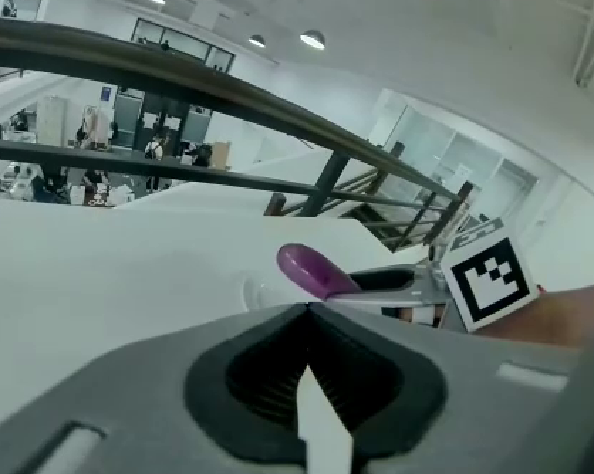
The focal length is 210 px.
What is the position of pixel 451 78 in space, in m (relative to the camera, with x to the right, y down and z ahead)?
(2.768, -2.759, 2.649)

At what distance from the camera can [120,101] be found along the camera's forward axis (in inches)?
183.89

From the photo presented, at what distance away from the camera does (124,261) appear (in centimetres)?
28.0

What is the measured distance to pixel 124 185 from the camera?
162.02 inches

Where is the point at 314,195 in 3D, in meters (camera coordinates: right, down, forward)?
(0.066, -0.156, 0.788)

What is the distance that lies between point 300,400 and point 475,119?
14.186 feet

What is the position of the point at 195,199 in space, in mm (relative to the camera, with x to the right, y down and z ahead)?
(-1111, -388, 2206)

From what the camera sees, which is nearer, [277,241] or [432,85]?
[277,241]

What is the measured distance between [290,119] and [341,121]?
18.184 feet

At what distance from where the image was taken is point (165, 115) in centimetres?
596.4

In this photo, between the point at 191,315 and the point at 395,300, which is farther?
the point at 191,315

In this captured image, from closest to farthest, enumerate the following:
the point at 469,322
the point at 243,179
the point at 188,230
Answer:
the point at 469,322 → the point at 188,230 → the point at 243,179

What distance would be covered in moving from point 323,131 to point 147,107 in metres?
7.92

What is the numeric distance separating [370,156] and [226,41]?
793.5 cm

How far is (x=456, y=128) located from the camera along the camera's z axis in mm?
4205

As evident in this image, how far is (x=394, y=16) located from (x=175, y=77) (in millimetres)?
5292

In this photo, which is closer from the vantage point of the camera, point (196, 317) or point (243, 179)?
point (196, 317)

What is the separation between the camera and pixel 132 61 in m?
0.24

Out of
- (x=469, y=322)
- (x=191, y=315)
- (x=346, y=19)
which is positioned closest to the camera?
(x=469, y=322)

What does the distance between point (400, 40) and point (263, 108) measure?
5018mm

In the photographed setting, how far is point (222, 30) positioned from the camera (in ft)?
15.37

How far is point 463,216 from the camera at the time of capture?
4.67 meters

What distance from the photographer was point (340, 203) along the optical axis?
3.87 m
